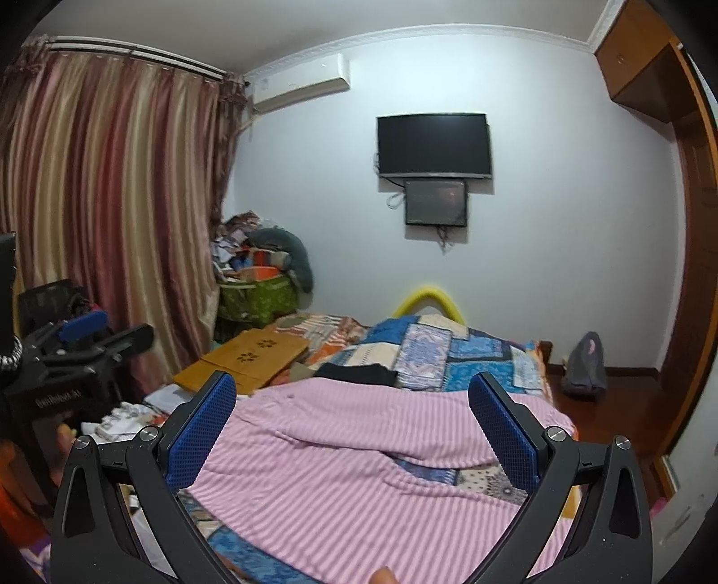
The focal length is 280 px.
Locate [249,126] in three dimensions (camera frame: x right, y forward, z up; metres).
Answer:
(-0.898, 2.029, 1.558)

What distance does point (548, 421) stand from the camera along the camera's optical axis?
50.1 centimetres

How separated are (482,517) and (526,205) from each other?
1708mm

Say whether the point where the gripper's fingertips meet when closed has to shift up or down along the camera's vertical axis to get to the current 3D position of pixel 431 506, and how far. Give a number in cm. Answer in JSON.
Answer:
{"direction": "down", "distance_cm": 27.2}

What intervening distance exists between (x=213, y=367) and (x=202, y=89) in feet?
7.53

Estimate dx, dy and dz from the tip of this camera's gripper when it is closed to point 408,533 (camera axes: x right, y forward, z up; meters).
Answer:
(0.079, 0.145, -0.282)

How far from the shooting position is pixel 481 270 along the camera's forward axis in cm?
163.9

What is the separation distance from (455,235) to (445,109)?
2.861ft

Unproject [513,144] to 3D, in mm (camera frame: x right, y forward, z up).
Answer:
(1036, 1329, 986)

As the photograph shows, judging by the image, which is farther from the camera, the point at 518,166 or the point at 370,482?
the point at 518,166

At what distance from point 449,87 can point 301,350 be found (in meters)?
1.86

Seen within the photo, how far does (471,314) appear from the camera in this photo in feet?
5.69

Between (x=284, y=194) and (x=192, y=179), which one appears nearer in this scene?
(x=192, y=179)

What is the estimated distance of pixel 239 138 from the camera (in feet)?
6.85

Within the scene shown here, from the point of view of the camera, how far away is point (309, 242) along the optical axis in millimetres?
2065

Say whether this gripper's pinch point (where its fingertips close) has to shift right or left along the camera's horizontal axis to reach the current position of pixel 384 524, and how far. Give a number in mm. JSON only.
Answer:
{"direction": "right", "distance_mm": 48}

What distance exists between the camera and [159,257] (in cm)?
155.9

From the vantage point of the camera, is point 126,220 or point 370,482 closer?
point 370,482

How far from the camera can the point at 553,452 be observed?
0.06 m

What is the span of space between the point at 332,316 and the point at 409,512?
47.15 inches

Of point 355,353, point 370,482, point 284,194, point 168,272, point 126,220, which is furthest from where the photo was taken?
point 284,194

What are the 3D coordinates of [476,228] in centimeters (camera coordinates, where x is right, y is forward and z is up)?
(80.1, 158.6, 45.1)

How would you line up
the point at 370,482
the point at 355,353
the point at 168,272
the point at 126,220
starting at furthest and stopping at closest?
the point at 168,272 > the point at 126,220 > the point at 355,353 > the point at 370,482

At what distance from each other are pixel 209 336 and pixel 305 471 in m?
1.70

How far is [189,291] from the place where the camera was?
1.74 m

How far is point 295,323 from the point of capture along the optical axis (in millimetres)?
1411

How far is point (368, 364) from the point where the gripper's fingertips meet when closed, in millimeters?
725
